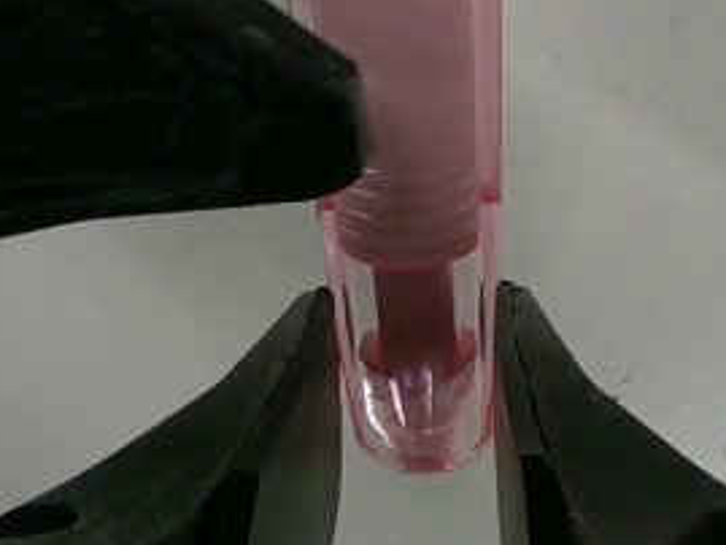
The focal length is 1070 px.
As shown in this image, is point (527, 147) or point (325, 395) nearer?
point (325, 395)

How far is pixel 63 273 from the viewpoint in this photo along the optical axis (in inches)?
13.12

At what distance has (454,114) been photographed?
133 millimetres

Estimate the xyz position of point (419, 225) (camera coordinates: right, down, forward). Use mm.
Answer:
(7, -6, 138)

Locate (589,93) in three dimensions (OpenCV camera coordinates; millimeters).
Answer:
(55, -43, 252)

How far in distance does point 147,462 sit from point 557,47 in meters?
0.19

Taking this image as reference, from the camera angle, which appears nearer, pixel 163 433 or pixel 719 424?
pixel 163 433

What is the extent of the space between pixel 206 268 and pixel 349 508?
0.08 metres

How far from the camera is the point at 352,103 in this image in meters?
0.10

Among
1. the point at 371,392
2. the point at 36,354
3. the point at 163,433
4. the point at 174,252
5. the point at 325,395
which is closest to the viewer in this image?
the point at 163,433

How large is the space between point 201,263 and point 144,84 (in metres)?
0.21

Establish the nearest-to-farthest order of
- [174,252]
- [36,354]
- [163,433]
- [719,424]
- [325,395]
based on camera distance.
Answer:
[163,433] → [325,395] → [719,424] → [174,252] → [36,354]

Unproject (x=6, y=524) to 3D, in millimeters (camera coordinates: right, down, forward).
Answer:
(-24, 17, 75)

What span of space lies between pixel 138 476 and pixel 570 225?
0.19 m

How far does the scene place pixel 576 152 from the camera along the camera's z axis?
10.08 inches

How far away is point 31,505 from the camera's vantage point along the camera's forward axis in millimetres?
83

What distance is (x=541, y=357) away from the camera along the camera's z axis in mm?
113

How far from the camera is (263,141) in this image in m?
0.10

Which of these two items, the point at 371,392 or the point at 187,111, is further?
the point at 371,392

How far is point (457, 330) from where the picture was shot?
0.15 m

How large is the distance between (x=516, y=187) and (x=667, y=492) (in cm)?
19.0

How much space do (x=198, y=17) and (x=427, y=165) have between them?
47 millimetres

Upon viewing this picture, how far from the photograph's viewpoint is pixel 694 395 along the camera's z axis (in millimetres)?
252
